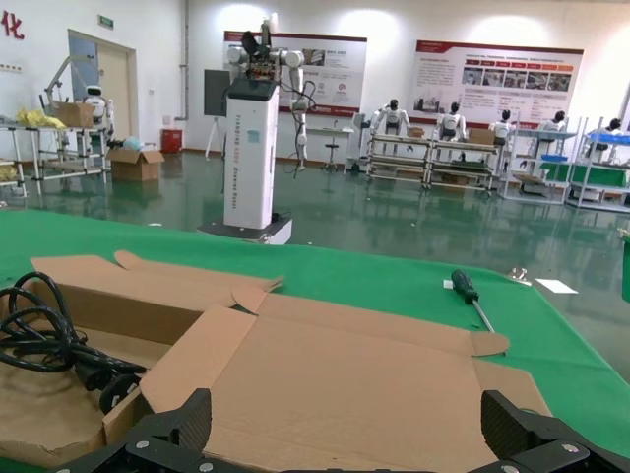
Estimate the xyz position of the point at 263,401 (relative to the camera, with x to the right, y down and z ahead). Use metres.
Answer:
(-0.044, 0.132, 0.311)

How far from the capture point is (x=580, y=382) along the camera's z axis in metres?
0.452

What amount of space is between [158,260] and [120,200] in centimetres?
387.2

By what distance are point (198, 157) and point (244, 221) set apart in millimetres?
4919

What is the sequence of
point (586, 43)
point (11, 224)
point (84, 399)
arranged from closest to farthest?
point (84, 399) < point (11, 224) < point (586, 43)

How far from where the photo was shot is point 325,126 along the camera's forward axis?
675.9 cm

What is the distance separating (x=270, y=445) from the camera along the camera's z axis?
0.893ft

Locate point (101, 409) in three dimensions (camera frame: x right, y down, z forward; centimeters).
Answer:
(-18.6, 14.8, 33.0)

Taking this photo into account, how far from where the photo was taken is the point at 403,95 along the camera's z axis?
637.1 centimetres

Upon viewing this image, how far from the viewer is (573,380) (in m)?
0.455

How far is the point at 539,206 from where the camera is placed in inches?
217.12

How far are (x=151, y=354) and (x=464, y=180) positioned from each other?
6.478 metres

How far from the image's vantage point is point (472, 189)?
626.8cm

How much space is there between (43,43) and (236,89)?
4.246 meters

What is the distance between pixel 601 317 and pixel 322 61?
5.586m

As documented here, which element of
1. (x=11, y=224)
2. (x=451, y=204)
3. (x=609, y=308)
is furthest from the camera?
(x=451, y=204)

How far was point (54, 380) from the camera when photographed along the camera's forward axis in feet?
1.231

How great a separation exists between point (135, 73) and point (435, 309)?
701.1 centimetres

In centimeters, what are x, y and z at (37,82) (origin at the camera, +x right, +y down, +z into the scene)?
(-361.9, -202.7, 493.9)

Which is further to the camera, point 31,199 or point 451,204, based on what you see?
point 451,204

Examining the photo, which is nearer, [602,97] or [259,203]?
[259,203]

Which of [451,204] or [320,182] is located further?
[320,182]

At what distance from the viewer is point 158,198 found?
432.1cm
